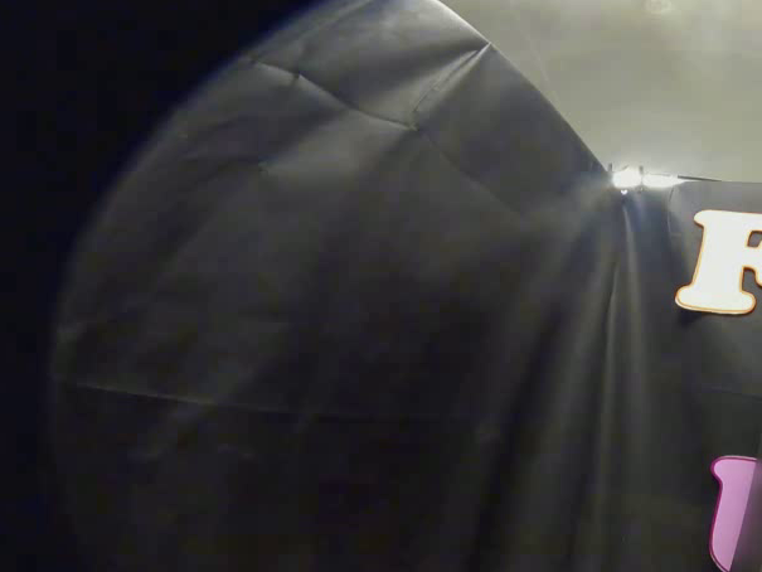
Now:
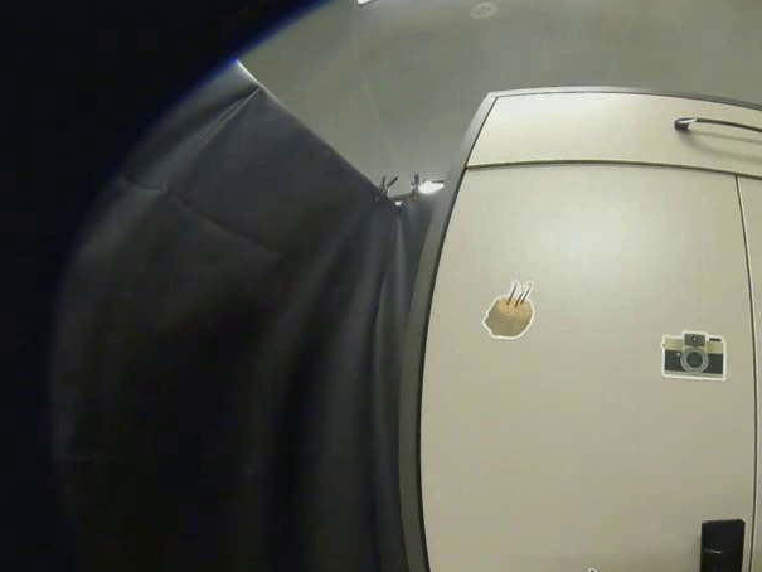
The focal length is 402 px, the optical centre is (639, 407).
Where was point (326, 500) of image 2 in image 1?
[545, 475]
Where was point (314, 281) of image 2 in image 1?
[560, 255]
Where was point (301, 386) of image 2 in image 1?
[542, 358]
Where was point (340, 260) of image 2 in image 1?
[582, 238]
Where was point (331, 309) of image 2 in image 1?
[573, 286]
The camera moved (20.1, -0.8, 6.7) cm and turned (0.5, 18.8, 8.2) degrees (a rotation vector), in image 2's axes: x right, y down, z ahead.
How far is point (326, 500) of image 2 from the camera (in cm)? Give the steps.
Match in image 1: (545, 475)
Lens distortion: too large to triangulate
Depth: about 55.3 cm
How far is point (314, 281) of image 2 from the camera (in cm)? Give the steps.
Match in image 1: (560, 255)
Lens distortion: too large to triangulate
Depth: about 52.7 cm
